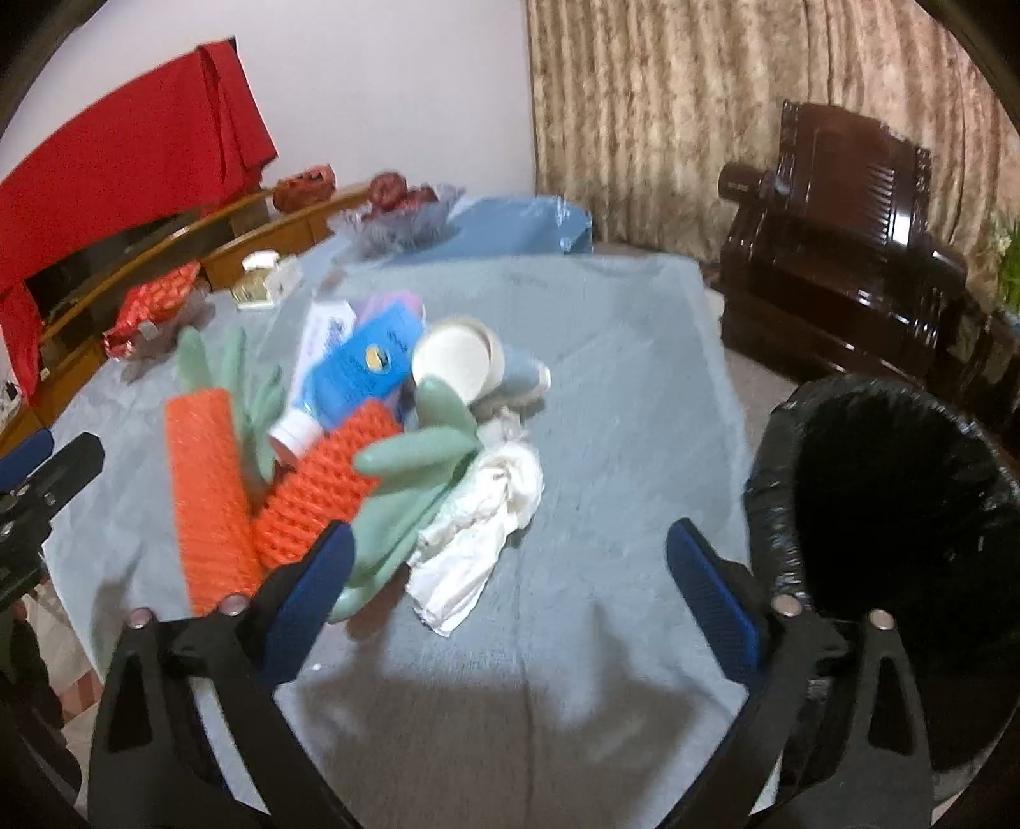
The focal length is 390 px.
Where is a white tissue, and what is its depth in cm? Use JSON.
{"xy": [454, 557], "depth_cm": 16.1}
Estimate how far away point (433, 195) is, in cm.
65.3
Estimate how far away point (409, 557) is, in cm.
16.0
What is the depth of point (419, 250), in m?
0.64
